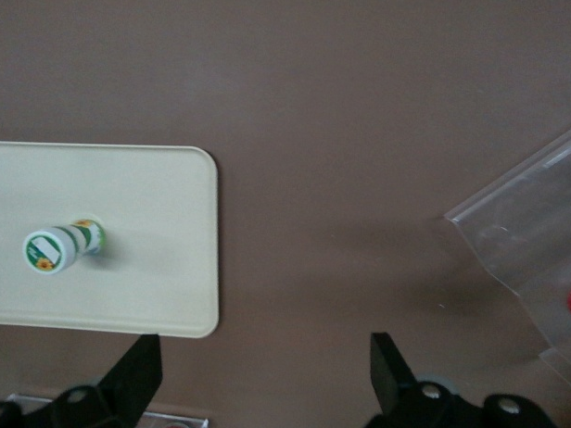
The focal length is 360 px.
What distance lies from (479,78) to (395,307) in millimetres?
309

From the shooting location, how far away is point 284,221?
477 mm

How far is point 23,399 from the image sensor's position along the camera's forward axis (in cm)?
55.7

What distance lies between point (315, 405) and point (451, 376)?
198mm

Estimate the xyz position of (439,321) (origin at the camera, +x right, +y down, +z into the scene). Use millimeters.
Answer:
(210, 147, 482)

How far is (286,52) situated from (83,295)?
1.455ft

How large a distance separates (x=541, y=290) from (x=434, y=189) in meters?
0.198

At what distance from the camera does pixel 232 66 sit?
449 mm

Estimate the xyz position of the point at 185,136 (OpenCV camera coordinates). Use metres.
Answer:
(-0.131, -0.102, 0.469)

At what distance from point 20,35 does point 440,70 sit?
0.538 meters

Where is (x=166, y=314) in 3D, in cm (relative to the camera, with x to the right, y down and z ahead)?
(-17.1, 14.5, 51.4)

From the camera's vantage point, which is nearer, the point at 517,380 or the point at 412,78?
the point at 412,78

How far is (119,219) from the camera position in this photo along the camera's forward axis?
1.628ft

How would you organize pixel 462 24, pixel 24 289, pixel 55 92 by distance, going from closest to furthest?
pixel 462 24
pixel 55 92
pixel 24 289

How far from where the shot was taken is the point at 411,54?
42.7cm

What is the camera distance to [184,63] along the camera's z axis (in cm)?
45.3

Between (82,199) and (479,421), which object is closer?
(479,421)

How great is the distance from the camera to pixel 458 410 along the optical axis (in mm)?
92

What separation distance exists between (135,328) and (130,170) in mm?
229

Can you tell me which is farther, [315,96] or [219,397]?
[219,397]

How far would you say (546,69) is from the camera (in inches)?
16.39

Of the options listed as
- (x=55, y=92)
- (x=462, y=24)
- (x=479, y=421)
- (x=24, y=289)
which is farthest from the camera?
(x=24, y=289)

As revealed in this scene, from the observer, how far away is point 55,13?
1.499ft
